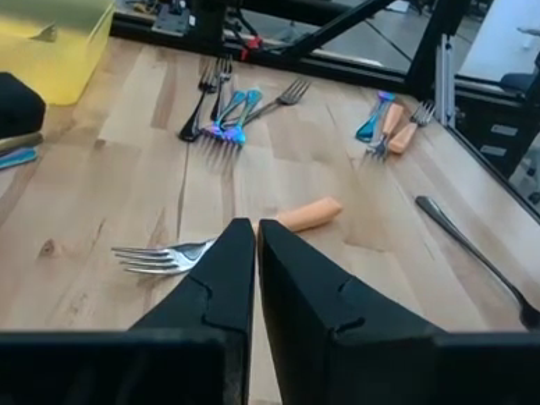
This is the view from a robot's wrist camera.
Query: Which direction, right or left from the camera's perspective, does the thin dark utensil seen at column 535, row 320 travel if someone pushes it directly away from the dark fork seen at column 188, row 135?
Result: right
Query: If the image were rotated a full 360 degrees, which side would the thin dark utensil seen at column 535, row 320 be on, right or left?
Result: right
Query: With y measured upward from the image's bottom edge, which of the dark fork seen at column 188, row 135 or the thin dark utensil seen at column 535, row 320 comes first when sorting by y descending?
Result: the dark fork
Query: Of two statements, 'the dark fork seen at column 188, row 135 is left of the centre' and 'the dark fork seen at column 188, row 135 is right of the centre', which is false, the second or the first?
Result: the second
